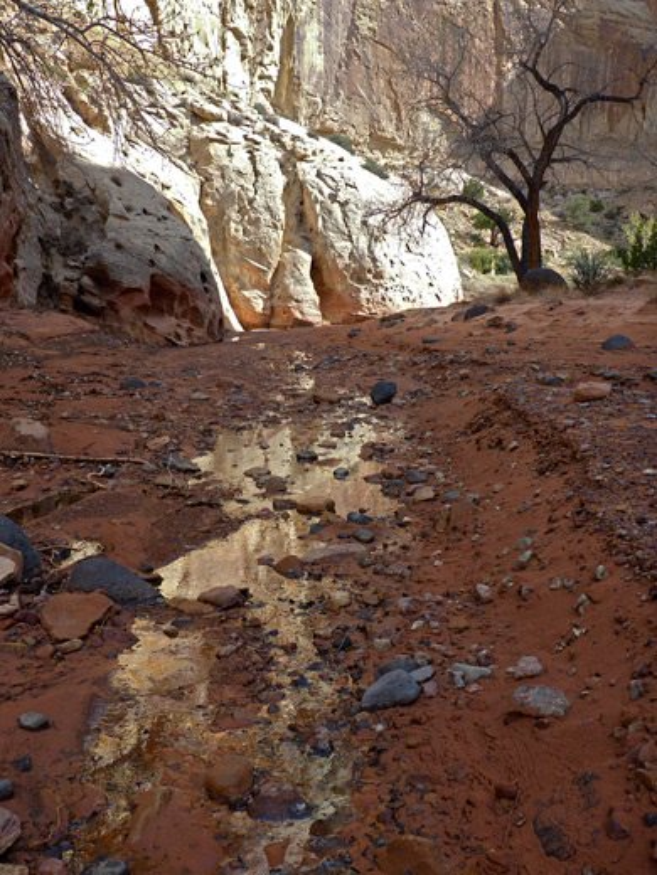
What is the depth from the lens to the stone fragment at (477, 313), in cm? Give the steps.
Opposite edges: (463, 318), (489, 308)
Actual span across the view: about 40.1 cm
Span in the image = sqrt((489 - 463)^2 + (318 - 308)^2) = 28 px
Focal length: about 680 px
Depth = focal length * actual span / span in the image = 680 * 40.1 / 28 = 973.9 cm
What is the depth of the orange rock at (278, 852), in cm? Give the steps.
Opposite edges: (276, 841), (276, 869)
Actual span across the view: about 6.8 cm
Span in the image = 869 - 841 = 28 px
Depth = focal length * actual span / span in the image = 680 * 6.8 / 28 = 165.1 cm
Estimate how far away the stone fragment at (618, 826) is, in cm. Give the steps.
Opposite edges: (608, 810), (628, 838)
Actual span across the view: about 7.8 cm
Span in the image = sqrt((628 - 608)^2 + (838 - 810)^2) = 34 px
Depth = focal length * actual span / span in the image = 680 * 7.8 / 34 = 156.0 cm
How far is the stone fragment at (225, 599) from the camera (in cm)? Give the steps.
Opposite edges: (197, 600), (248, 595)
Actual span across the view: about 22.3 cm
Span in the image = sqrt((248 - 197)^2 + (600 - 595)^2) = 51 px
Depth = focal length * actual span / span in the image = 680 * 22.3 / 51 = 297.3 cm
